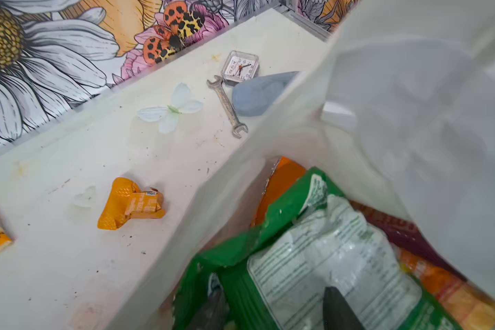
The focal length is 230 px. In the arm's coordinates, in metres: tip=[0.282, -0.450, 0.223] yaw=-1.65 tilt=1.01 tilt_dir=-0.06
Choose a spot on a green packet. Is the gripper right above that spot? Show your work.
Green packet: pixel (314, 246)
Where the gripper would land: (273, 305)
Error right in the picture ≈ 0.018 m
Error up in the picture ≈ 0.018 m
Picture right, in the arm's axes = (cos(yaw), sin(yaw)) = (cos(-1.65), sin(-1.65)) = (-0.079, -0.997)
Picture up, in the arm's axes = (-sin(yaw), cos(yaw)) = (0.997, -0.079)
Move = error right * picture right + error up * picture up = 0.018 * (-0.079, -0.997) + 0.018 * (0.997, -0.079) = (0.017, -0.019) m
New position = tip + move = (0.282, -0.450) + (0.017, -0.019) = (0.299, -0.469) m
Distance to move = sqrt(0.017^2 + (-0.019)^2) = 0.025 m
Lined up (within 0.02 m)? 0.025 >= 0.02, so no
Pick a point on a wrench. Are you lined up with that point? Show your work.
Wrench: pixel (215, 84)
Where the gripper would land: (273, 305)
Error right in the picture ≈ -0.112 m
Error up in the picture ≈ 0.358 m
Picture right, in the arm's axes = (cos(yaw), sin(yaw)) = (cos(-1.65), sin(-1.65)) = (-0.079, -0.997)
Picture up, in the arm's axes = (-sin(yaw), cos(yaw)) = (0.997, -0.079)
Move = error right * picture right + error up * picture up = -0.112 * (-0.079, -0.997) + 0.358 * (0.997, -0.079) = (0.366, 0.083) m
New position = tip + move = (0.282, -0.450) + (0.366, 0.083) = (0.648, -0.367) m
Distance to move = sqrt(0.366^2 + 0.083^2) = 0.375 m
Lined up (within 0.02 m)? 0.375 >= 0.02, so no
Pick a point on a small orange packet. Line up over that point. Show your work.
Small orange packet: pixel (130, 203)
Where the gripper would land: (273, 305)
Error right in the picture ≈ -0.201 m
Error up in the picture ≈ 0.129 m
Picture right, in the arm's axes = (cos(yaw), sin(yaw)) = (cos(-1.65), sin(-1.65)) = (-0.079, -0.997)
Picture up, in the arm's axes = (-sin(yaw), cos(yaw)) = (0.997, -0.079)
Move = error right * picture right + error up * picture up = -0.201 * (-0.079, -0.997) + 0.129 * (0.997, -0.079) = (0.144, 0.190) m
New position = tip + move = (0.282, -0.450) + (0.144, 0.190) = (0.426, -0.260) m
Distance to move = sqrt(0.144^2 + 0.190^2) = 0.238 m
Lined up before the move (within 0.02 m)? 0.238 >= 0.02, so no
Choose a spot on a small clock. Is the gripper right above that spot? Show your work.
Small clock: pixel (240, 67)
Where the gripper would land: (273, 305)
Error right in the picture ≈ -0.062 m
Error up in the picture ≈ 0.376 m
Picture right, in the arm's axes = (cos(yaw), sin(yaw)) = (cos(-1.65), sin(-1.65)) = (-0.079, -0.997)
Picture up, in the arm's axes = (-sin(yaw), cos(yaw)) = (0.997, -0.079)
Move = error right * picture right + error up * picture up = -0.062 * (-0.079, -0.997) + 0.376 * (0.997, -0.079) = (0.380, 0.032) m
New position = tip + move = (0.282, -0.450) + (0.380, 0.032) = (0.662, -0.418) m
Distance to move = sqrt(0.380^2 + 0.032^2) = 0.381 m
Lined up (within 0.02 m)? 0.381 >= 0.02, so no
